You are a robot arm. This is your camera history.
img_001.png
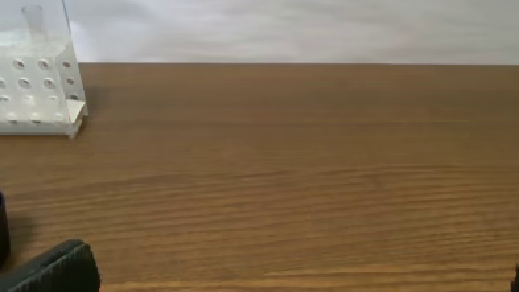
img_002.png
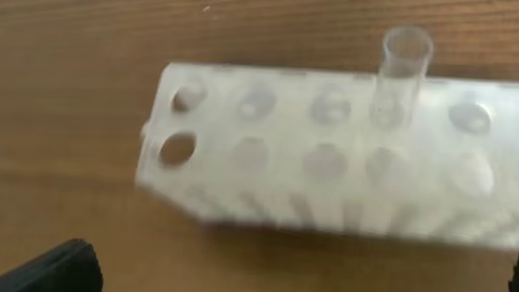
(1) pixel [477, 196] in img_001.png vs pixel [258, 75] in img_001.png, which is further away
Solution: Pixel [258, 75] in img_001.png.
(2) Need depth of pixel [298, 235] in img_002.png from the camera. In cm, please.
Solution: I'd estimate 25.3cm.
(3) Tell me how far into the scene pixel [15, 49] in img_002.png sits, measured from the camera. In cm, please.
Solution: 34.5cm or so.
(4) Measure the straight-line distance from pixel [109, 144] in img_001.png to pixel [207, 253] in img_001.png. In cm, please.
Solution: About 18.5cm apart.
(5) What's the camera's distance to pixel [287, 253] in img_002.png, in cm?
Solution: Close to 25.2cm.
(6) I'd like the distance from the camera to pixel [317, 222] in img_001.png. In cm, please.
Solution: Roughly 35.9cm.
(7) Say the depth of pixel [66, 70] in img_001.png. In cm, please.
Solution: Its depth is about 43.6cm.
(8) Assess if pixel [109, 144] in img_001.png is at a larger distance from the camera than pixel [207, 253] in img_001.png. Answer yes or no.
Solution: yes
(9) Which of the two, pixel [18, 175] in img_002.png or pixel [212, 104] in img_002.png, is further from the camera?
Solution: Pixel [18, 175] in img_002.png is farther.
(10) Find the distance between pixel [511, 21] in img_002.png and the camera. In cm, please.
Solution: Depth: 27.6cm.
